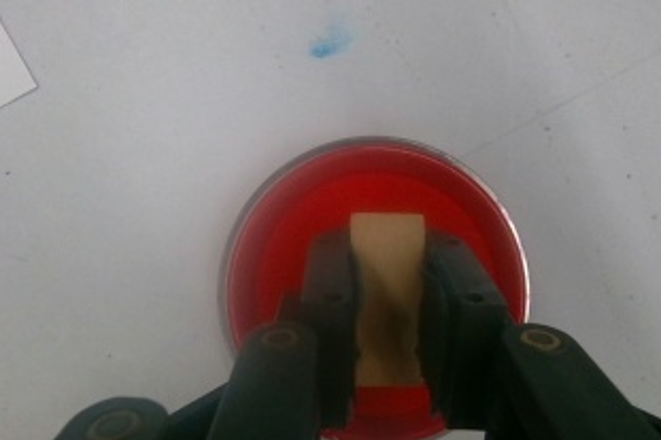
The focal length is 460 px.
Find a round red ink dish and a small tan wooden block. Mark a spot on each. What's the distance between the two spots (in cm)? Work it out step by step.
Round red ink dish: at (375, 175), depth ~ 12.1 cm
Small tan wooden block: at (385, 234), depth ~ 9.6 cm
Gap in the image plane ~ 1.7 cm
Depth gap = 12.1 - 9.6 = 2.5 cm
Distance = sqrt(gap in the image plane**2 + depth gap**2) = sqrt(1.7**2 + 2.5**2) = 3.0 cm
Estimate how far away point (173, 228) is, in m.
0.127
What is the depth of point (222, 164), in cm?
12.9
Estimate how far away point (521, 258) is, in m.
0.121
